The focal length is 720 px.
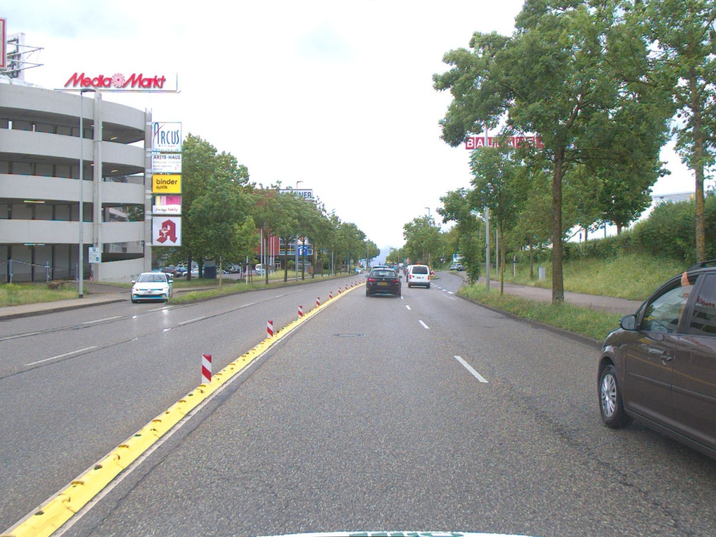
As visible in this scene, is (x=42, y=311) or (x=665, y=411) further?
(x=42, y=311)

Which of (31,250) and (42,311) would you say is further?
(31,250)

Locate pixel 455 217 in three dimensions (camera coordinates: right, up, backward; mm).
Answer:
(5765, 2880, -42541)

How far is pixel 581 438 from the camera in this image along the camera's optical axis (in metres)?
6.64

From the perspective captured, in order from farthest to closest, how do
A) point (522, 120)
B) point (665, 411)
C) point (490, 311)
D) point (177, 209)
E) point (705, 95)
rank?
point (177, 209) > point (490, 311) > point (522, 120) > point (705, 95) > point (665, 411)

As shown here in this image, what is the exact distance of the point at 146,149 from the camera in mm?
67111

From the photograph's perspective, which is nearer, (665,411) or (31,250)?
(665,411)

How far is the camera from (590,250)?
5394 centimetres

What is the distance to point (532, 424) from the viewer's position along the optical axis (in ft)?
23.5

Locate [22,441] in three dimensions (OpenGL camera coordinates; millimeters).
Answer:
(-3038, -1487, -6596)

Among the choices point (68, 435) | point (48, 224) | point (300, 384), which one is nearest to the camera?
point (68, 435)

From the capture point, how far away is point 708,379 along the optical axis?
17.5 ft

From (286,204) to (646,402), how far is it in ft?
187

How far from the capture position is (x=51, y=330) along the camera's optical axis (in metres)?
20.3

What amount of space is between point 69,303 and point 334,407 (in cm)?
2779

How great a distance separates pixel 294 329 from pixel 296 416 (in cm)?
1021

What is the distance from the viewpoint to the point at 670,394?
589 cm

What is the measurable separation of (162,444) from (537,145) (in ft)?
70.5

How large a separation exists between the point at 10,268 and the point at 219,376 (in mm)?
48670

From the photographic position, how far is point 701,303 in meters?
5.84

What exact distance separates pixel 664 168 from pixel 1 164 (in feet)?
152

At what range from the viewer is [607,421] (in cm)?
747

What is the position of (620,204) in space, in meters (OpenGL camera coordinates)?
(18.89, 4.37, -51.59)
